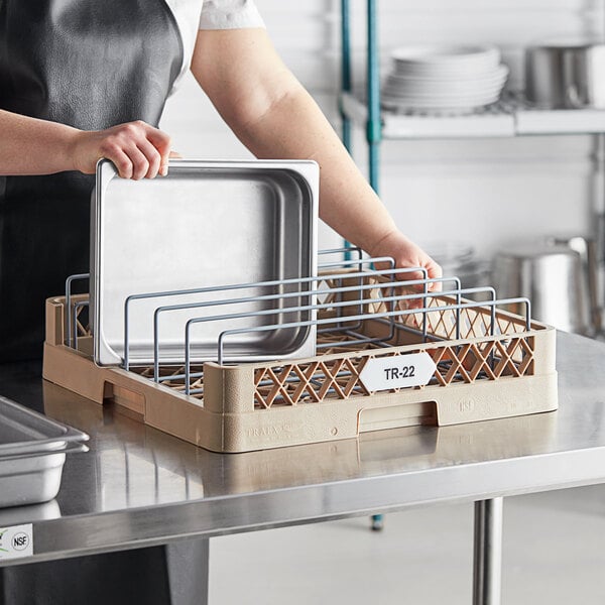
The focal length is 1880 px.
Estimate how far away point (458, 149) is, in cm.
504.1
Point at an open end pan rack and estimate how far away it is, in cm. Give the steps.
Pixel: (326, 380)
Edge pixels: (43, 368), (552, 348)
Span in pixels = √((552 − 43)² + (368 − 348)²) = 509 px
Physical span ≈ 61.1 cm
Depth = focal length × physical span / span in pixels = 1880 × 61.1 / 509 = 225.7 cm
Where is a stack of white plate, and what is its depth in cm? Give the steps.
Pixel: (444, 79)
Edge pixels: (384, 83), (507, 74)
Span in pixels = √((507 − 384)² + (83 − 74)²) = 123 px
Physical span ≈ 29.4 cm
Depth = focal length × physical span / span in pixels = 1880 × 29.4 / 123 = 449.4 cm
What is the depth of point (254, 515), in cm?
201.0
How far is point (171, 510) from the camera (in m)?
1.977
